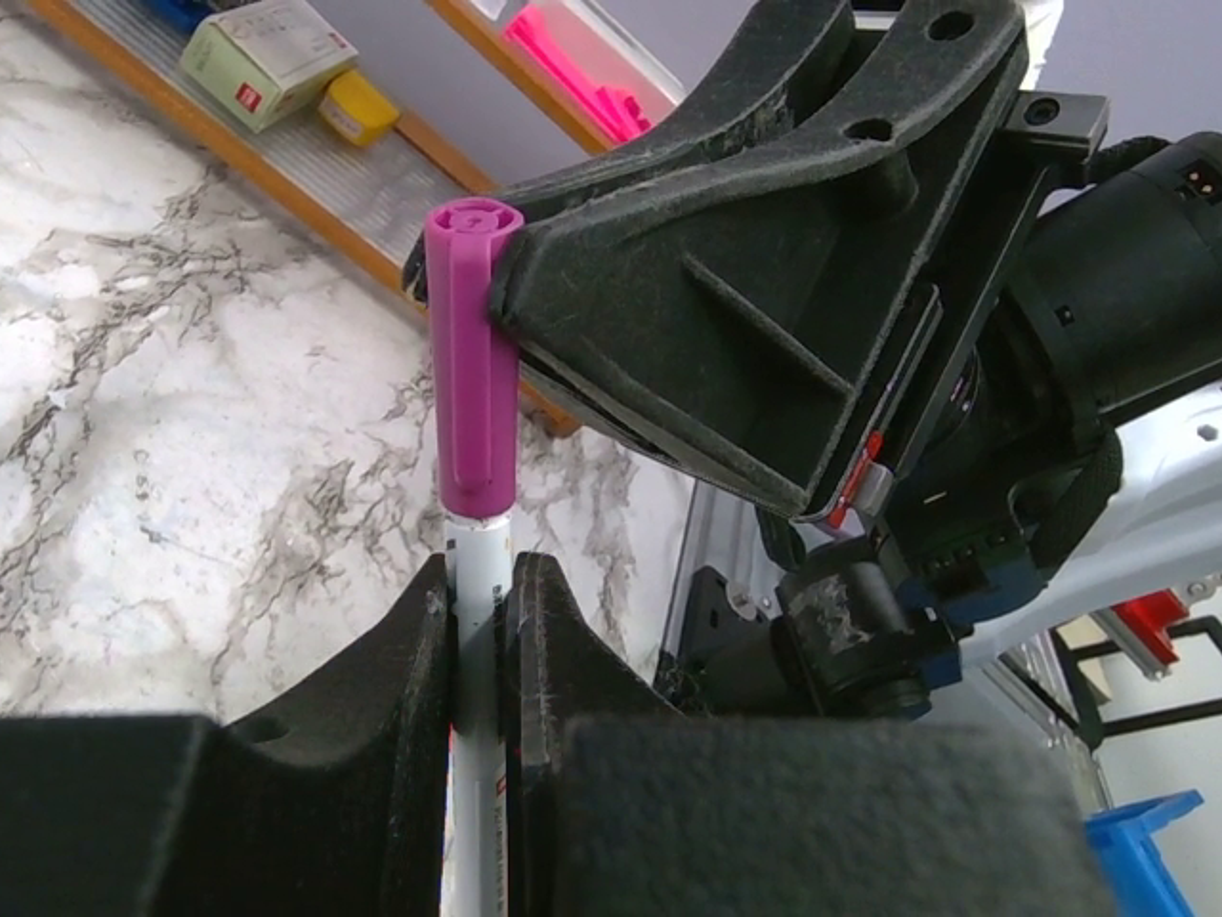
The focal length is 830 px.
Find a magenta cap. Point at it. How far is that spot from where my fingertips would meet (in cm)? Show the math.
Where the fingertips would meet: at (488, 572), depth ≈ 14.9 cm
Magenta cap: at (472, 224), depth ≈ 10.5 cm
Forward = object depth - fingertip depth = 10.5 - 14.9 = -4.4 cm
Right of the fingertips ≈ 0.0 cm
Down from the fingertips ≈ -5.0 cm
Total distance = sqrt(forward^2 + right^2 + down^2) = sqrt((-4.4)^2 + 0.0^2 + (-5.0)^2) = 6.7 cm
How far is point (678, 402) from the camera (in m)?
0.131
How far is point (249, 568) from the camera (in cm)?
33.6
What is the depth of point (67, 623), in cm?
27.8
